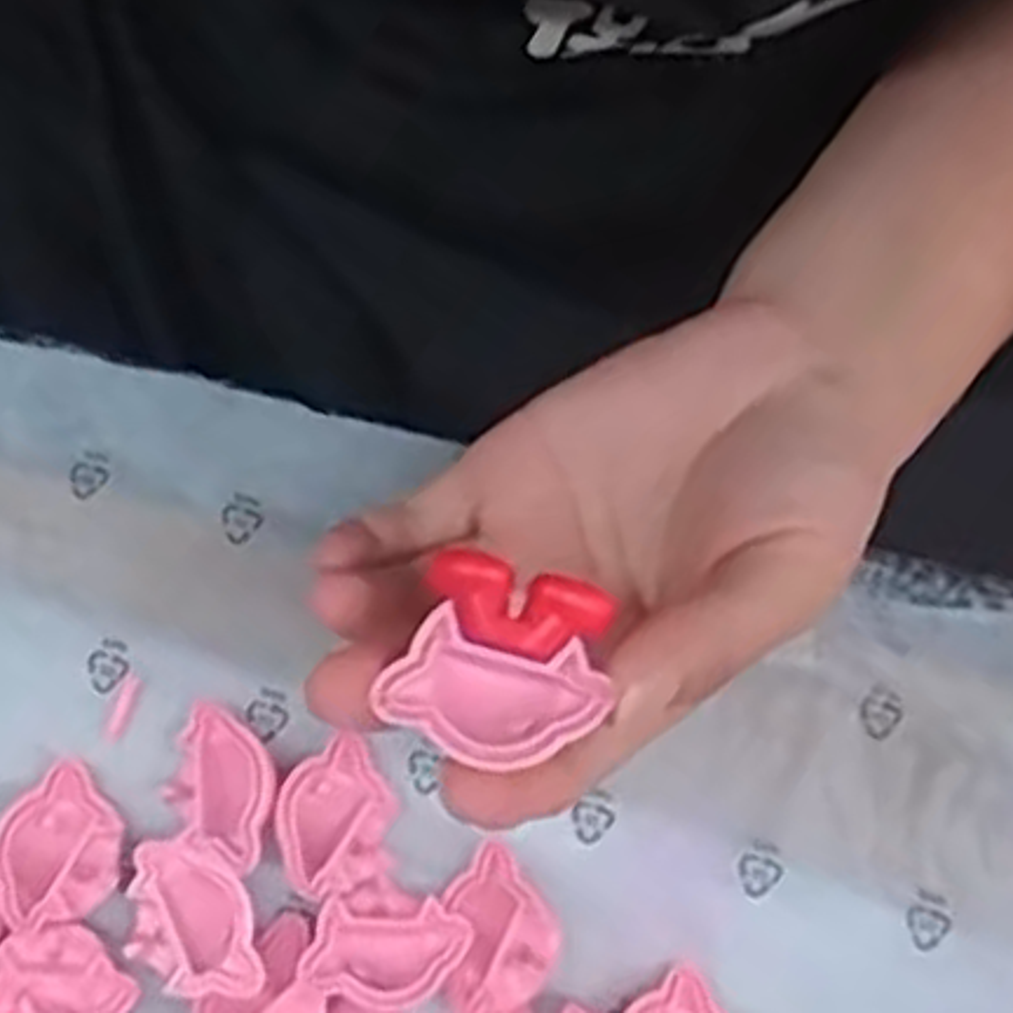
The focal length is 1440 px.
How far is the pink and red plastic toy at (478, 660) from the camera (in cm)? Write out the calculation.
Edges: (420, 623), (609, 714)
Physical size ≈ 3.4 cm
Size in the image = sqrt((609 - 420)^2 + (714 - 623)^2) = 210 px
Distance from the camera = focal length * physical size / size in the image = 1440 * 3.4 / 210 = 23.3 cm
